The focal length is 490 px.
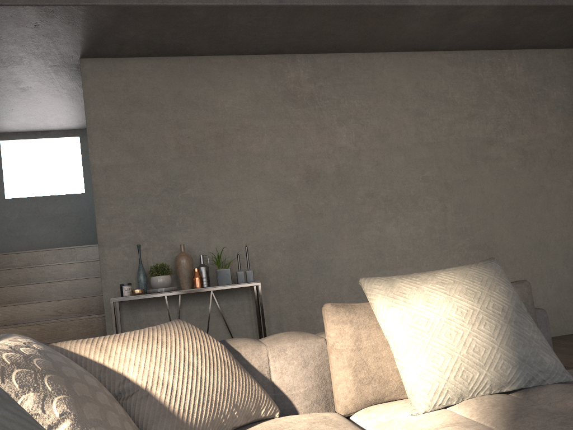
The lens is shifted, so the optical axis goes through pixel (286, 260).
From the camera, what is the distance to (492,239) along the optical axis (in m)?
4.55

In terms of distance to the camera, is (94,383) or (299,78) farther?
(299,78)

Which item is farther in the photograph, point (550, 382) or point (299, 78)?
point (299, 78)

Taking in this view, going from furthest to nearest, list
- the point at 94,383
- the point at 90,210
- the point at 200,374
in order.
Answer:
the point at 90,210 → the point at 200,374 → the point at 94,383

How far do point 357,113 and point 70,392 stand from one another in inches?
154

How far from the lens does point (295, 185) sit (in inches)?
166

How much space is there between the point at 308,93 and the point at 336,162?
642 mm

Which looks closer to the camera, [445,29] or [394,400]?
[394,400]

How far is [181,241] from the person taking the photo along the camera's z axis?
4.00 meters

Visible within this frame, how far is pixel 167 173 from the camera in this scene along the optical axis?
158 inches

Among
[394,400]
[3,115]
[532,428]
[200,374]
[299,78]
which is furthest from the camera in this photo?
[3,115]

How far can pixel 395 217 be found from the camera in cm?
438

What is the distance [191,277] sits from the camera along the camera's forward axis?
12.6ft

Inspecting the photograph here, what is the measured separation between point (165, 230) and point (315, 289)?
133cm

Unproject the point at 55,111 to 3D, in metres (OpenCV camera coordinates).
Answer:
(-2.30, -1.49, 4.93)

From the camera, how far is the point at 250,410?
1416mm

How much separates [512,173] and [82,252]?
434 centimetres

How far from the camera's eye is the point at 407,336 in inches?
59.4

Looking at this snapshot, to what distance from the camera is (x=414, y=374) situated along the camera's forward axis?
56.9 inches

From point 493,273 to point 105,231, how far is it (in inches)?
121

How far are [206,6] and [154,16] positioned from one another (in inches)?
15.1

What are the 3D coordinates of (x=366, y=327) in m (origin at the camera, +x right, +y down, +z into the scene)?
(0.27, 0.22, 1.64)

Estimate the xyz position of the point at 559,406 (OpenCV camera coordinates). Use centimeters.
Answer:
(72, 38, 129)
